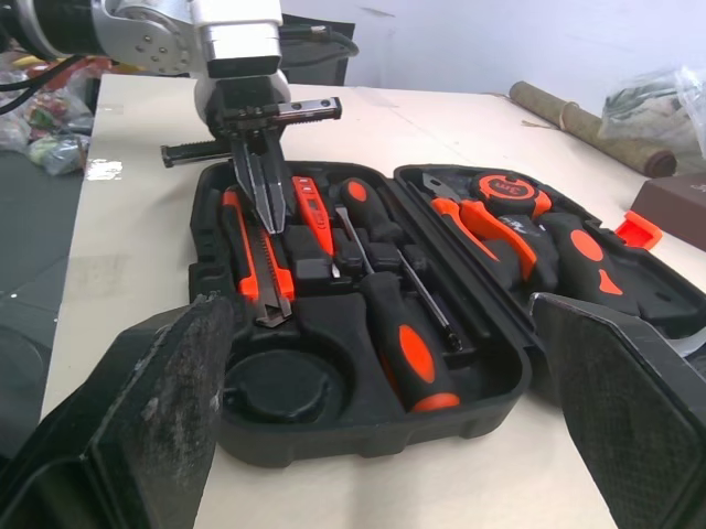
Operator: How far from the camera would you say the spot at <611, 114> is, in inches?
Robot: 23 inches
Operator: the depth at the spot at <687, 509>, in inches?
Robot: 2 inches
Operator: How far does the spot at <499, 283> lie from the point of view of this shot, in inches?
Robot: 9 inches
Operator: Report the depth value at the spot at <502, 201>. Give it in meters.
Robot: 0.34 meters
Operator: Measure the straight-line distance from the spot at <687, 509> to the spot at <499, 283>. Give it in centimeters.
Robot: 19 centimeters
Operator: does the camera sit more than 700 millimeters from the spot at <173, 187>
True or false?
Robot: false
